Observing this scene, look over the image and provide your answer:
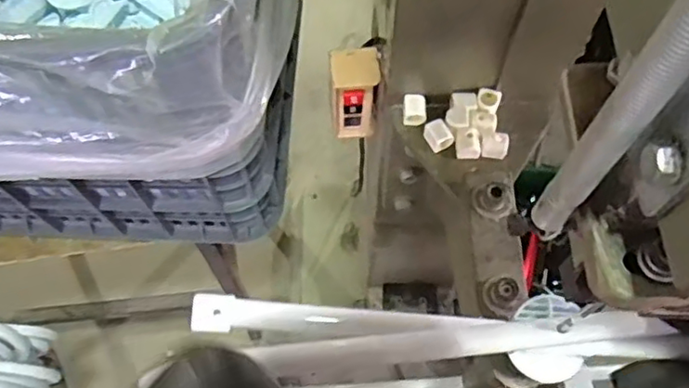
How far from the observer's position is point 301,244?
1464 mm

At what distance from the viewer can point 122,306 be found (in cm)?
114.4

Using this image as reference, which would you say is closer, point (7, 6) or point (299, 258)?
point (7, 6)

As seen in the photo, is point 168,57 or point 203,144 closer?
point 168,57

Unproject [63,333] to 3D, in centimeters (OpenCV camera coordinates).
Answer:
(-62.5, 31.1, 141.3)

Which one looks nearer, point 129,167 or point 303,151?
point 129,167

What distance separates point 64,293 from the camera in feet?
4.982

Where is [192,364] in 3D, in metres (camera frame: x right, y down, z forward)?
(-0.070, 0.078, 0.291)

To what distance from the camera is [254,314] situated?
36.8 cm

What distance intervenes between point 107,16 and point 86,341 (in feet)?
3.277

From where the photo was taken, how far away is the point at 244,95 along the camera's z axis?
524mm

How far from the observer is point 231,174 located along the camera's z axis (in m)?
0.625

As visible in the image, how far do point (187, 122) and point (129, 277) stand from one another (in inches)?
43.72

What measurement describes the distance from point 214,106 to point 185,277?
3.022 ft

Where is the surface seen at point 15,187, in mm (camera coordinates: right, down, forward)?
(-347, -6, 669)

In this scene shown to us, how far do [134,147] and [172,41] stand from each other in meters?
0.141

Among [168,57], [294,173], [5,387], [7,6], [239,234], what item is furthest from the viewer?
[294,173]

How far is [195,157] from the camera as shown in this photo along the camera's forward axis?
55.5 centimetres

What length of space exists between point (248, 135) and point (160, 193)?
151mm

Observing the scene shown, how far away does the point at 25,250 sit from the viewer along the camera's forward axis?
31.08 inches

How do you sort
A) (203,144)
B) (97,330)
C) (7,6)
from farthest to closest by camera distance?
(97,330) → (7,6) → (203,144)

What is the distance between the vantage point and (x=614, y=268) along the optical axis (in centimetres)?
17.8

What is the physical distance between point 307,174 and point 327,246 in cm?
28.5
